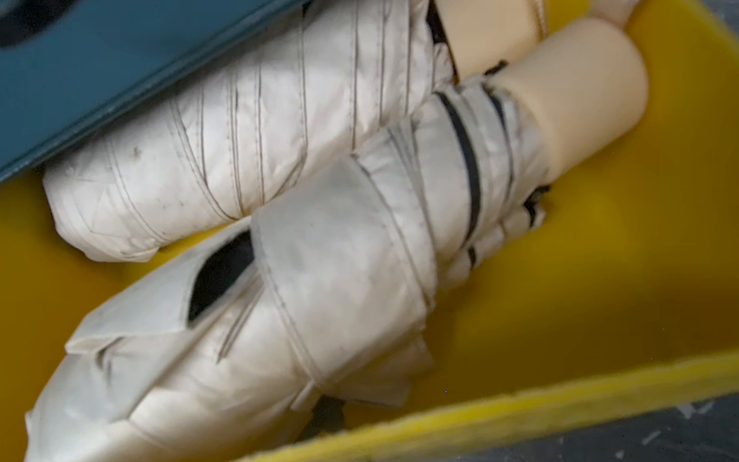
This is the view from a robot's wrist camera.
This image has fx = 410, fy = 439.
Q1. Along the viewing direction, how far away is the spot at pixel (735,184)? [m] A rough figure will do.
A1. Looks like 0.09 m.

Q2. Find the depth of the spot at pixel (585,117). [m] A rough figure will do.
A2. It's roughly 0.10 m from the lens.

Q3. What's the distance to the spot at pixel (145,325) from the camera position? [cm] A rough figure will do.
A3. I'd estimate 8 cm.

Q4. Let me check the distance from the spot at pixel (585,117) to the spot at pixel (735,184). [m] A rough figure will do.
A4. Around 0.03 m, point to point.

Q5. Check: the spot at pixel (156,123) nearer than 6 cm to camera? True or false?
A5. false

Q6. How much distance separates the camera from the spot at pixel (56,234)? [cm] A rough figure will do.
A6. Around 13 cm.

